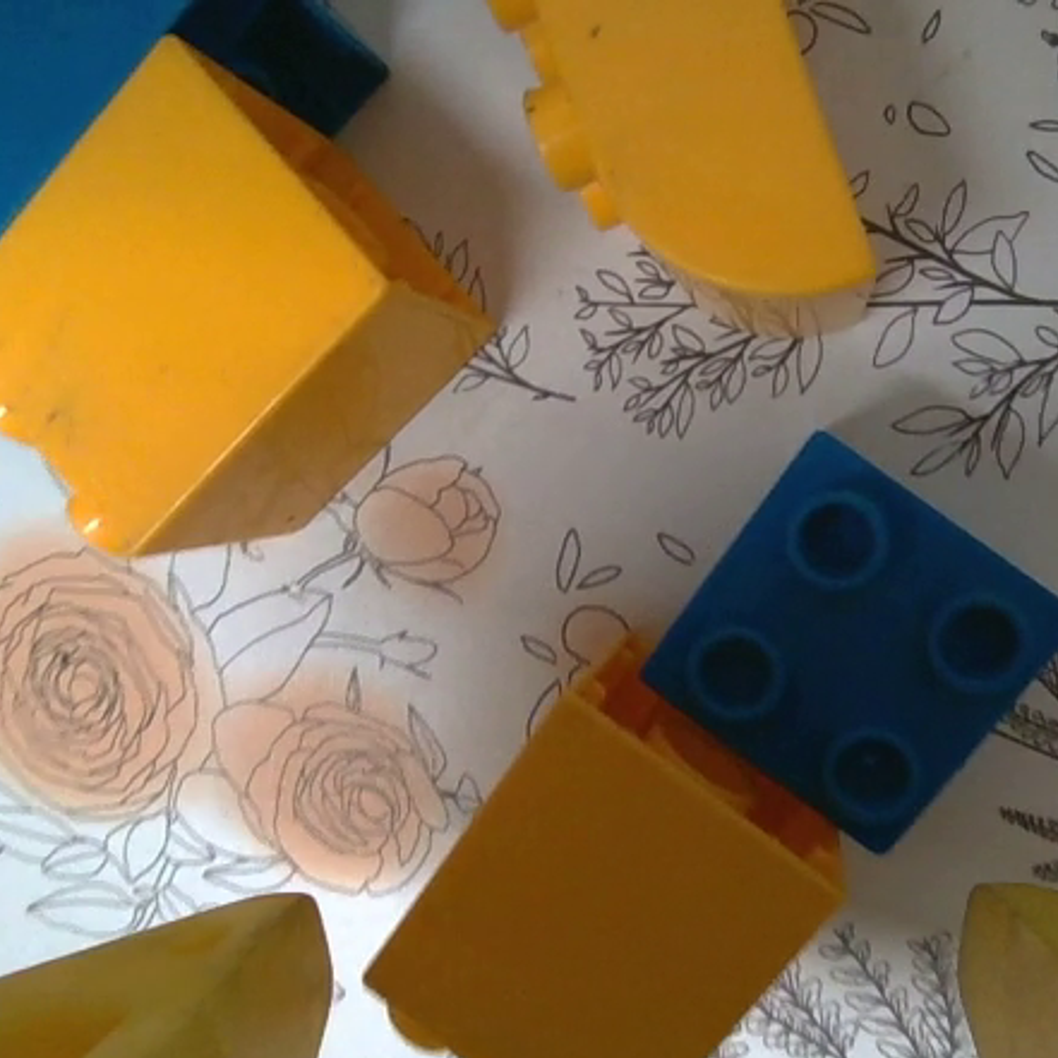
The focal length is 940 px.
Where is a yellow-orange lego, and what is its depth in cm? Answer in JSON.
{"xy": [207, 322], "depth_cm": 8.7}
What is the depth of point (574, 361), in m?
0.113
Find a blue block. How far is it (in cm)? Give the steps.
Position in the image: (857, 641)
Edge pixels: (727, 550), (984, 738)
Size in pixels = √((984 − 727)² + (738 − 550)²) = 318 px
Physical size ≈ 3.1 cm
Distance from the camera = focal length × physical size ÷ size in pixels = 940 × 3.1 ÷ 318 = 9.2 cm
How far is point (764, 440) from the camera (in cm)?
11.0
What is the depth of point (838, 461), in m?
0.091
